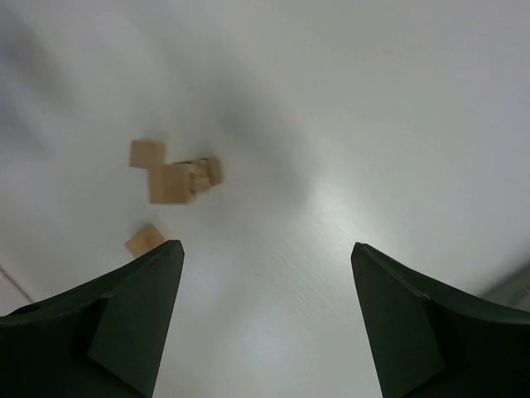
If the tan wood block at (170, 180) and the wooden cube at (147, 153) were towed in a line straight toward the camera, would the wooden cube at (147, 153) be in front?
no

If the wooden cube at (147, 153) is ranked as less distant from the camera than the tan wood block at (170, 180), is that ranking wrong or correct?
wrong

